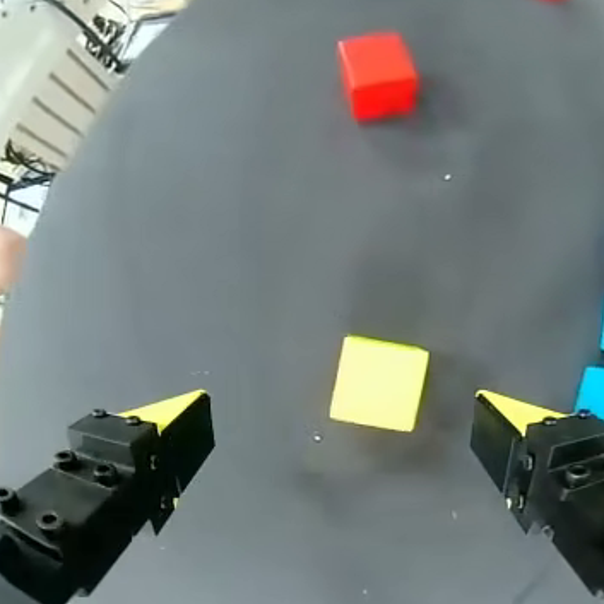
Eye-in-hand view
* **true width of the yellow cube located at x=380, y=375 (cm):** 3.0
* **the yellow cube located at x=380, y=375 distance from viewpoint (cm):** 12.0
